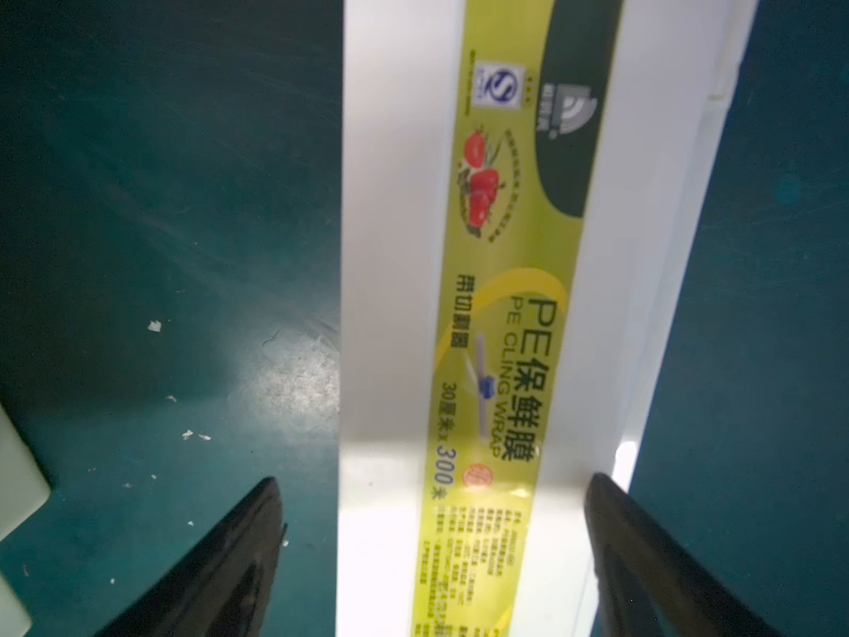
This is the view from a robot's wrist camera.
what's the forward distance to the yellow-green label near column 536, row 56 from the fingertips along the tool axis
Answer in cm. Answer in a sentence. Counting only the direction the gripper points, the yellow-green label near column 536, row 56 is ahead of the jaw tips by 2.4 centimeters.
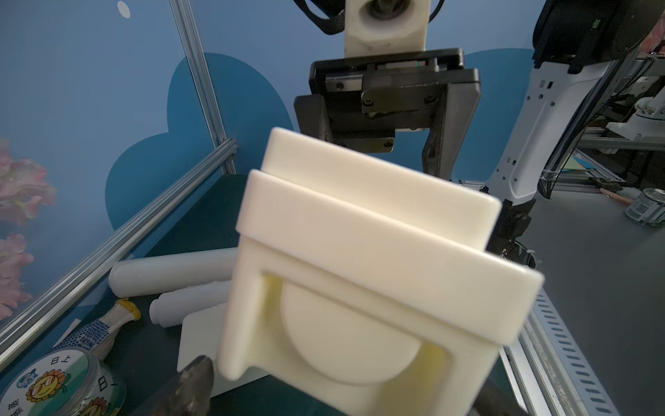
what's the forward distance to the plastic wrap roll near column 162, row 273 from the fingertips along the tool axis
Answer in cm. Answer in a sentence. Counting only the direction the gripper points, the plastic wrap roll near column 162, row 273 is ahead of the jaw tips by 26.7 centimeters.
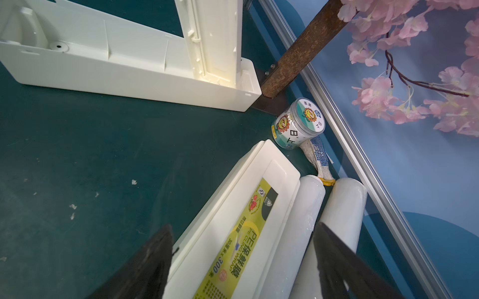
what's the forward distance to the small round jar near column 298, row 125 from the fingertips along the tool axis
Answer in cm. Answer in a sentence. Counting only the direction the gripper points, the small round jar near column 298, row 125 is ahead of the jaw tips by 26.0 centimeters.
